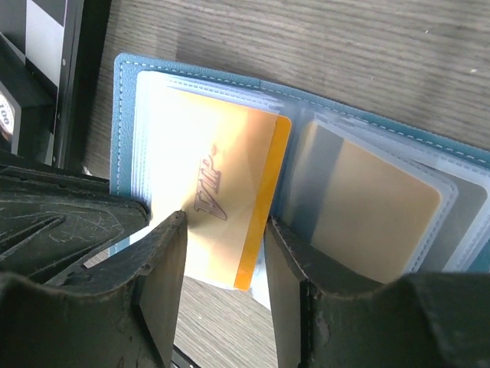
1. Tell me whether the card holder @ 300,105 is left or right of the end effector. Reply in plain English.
Right, I think.
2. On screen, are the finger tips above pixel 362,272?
Yes.
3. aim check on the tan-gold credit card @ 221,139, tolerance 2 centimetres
no
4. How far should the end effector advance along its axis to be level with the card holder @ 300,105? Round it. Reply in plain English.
2 centimetres more.
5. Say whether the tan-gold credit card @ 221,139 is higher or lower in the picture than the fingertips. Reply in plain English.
The tan-gold credit card @ 221,139 is higher in the picture.
